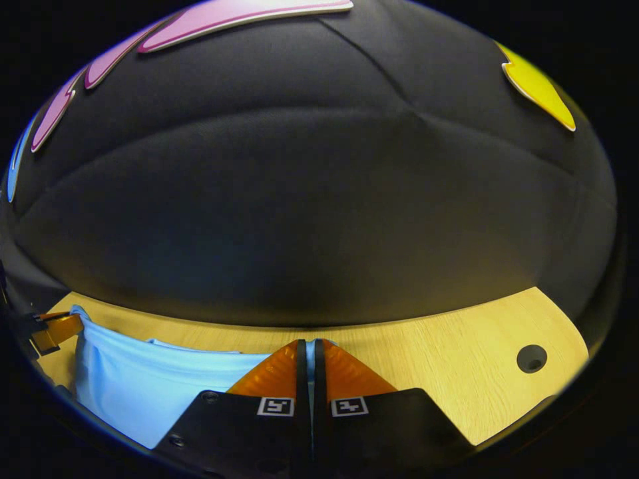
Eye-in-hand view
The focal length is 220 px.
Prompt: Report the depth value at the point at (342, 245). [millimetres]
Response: 142 millimetres

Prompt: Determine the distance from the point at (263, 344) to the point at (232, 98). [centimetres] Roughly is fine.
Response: 25 centimetres

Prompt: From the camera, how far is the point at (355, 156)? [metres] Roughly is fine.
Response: 0.11 metres

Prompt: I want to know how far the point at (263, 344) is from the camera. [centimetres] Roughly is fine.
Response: 20 centimetres

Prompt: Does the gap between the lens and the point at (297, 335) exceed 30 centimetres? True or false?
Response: false

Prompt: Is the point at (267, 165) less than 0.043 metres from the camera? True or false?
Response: false

